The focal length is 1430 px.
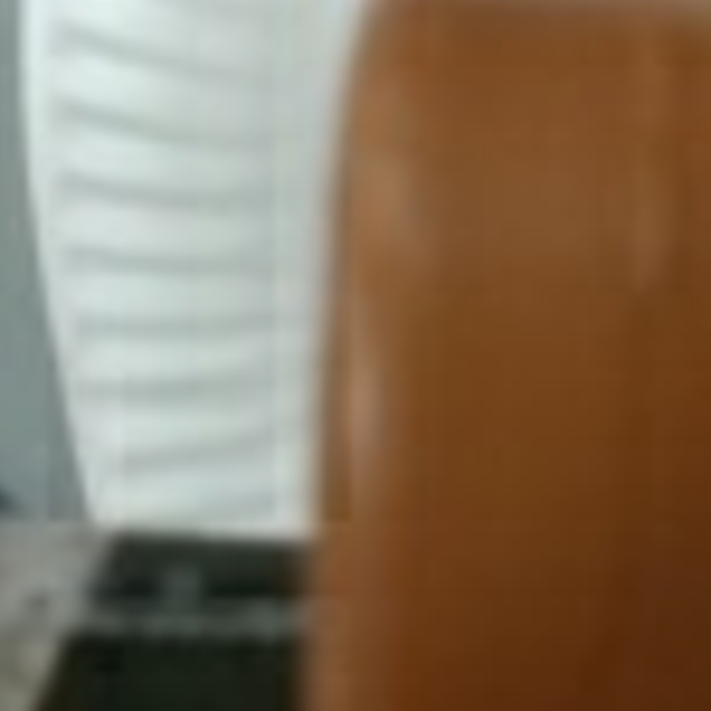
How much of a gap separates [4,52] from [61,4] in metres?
0.053

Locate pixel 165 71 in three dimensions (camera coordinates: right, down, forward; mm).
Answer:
(-22, -33, 170)

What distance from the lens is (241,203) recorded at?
0.570 feet

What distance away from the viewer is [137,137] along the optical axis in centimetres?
17.4

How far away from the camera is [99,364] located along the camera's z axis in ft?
0.612

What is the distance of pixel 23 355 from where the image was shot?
23.6 cm

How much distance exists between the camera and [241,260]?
176 millimetres

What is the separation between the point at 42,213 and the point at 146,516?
41 millimetres

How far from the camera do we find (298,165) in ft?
0.561

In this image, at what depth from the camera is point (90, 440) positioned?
190 millimetres

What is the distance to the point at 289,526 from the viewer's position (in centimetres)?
18.2

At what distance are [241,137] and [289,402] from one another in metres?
0.033

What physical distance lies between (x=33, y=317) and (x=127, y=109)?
0.222 ft

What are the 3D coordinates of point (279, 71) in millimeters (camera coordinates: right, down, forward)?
(-8, -32, 167)

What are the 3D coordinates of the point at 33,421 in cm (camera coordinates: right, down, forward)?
(-5.3, 1.1, 23.9)

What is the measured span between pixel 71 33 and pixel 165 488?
2.22 inches

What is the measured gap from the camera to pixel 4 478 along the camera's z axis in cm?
24.8
